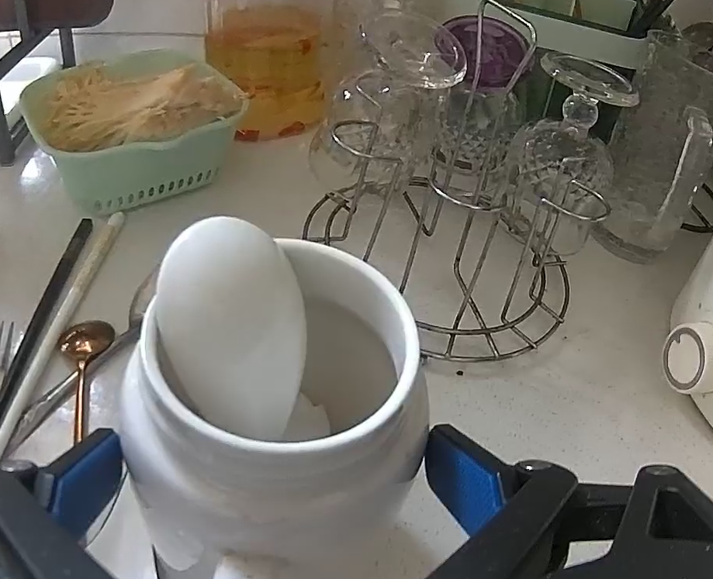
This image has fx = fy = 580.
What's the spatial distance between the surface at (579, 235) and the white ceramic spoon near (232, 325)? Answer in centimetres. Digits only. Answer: 29.5
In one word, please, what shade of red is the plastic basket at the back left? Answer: Green
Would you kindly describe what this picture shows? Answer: A gripper with blue pads holds a white ceramic jar with a white spoon in it, above a counter with a wire rack, glassware, a green basket and some utensils.
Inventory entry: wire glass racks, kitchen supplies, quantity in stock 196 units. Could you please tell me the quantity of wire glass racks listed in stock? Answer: 196 units
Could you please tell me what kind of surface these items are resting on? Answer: A white, speckled countertop
